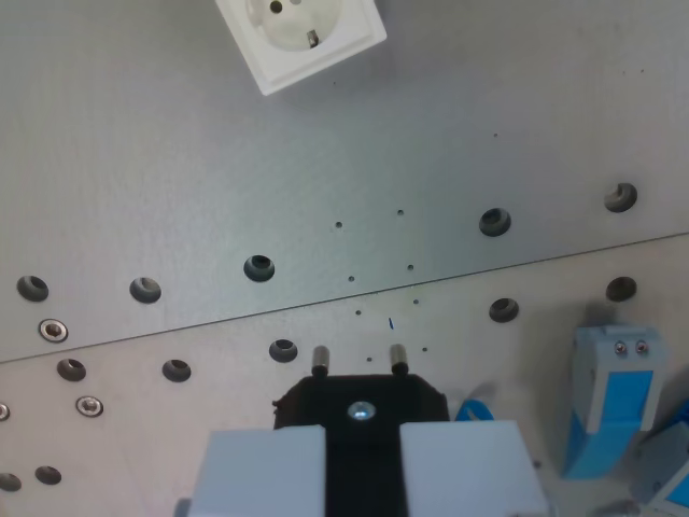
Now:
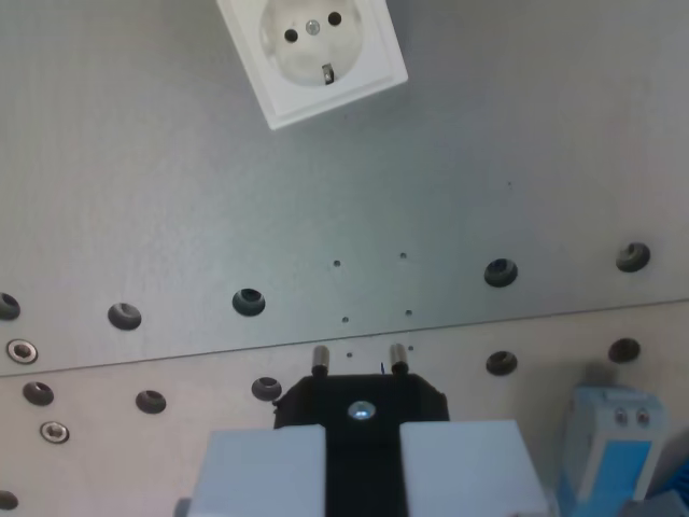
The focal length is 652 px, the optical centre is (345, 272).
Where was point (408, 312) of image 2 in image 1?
[410, 267]
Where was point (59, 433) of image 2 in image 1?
[94, 407]
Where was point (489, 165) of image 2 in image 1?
[474, 118]
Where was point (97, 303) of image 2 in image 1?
[118, 279]
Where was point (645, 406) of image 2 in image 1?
[644, 338]
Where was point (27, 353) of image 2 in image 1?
[58, 332]
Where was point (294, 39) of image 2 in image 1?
[279, 10]
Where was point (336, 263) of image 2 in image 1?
[338, 224]
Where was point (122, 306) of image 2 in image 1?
[142, 280]
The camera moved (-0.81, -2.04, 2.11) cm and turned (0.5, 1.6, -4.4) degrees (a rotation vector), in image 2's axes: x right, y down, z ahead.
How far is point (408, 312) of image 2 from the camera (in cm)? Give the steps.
Match in image 1: (410, 267)
Lens distortion: small
With the camera's turn undone = (410, 267) rotated by (-0.5, -1.6, 4.4) degrees = (392, 277)
Shift in y = 277 - 312 = -35 px
Pixels from centre = 277 - 272 = 5 px
Depth = (focal length · move down - pixels from centre · move ahead) / shift = (652 · (-2.04) - 5 · 2.11) / (-35) = (-1330.08 - 10.55) / (-35) = -1340.63 / (-35) = 38.3 cm
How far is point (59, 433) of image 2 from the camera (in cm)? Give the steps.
Match in image 1: (94, 407)
Lens distortion: small
With the camera's turn undone = (94, 407) rotated by (-0.5, -1.6, 4.4) degrees = (62, 394)
Shift in y = 394 - 433 = -39 px
Pixels from centre = 394 - 272 = 122 px
Depth = (focal length · move down - pixels from centre · move ahead) / shift = (652 · (-2.04) - 122 · 2.11) / (-39) = (-1330.08 - 257.42) / (-39) = -1587.5 / (-39) = 40.7 cm
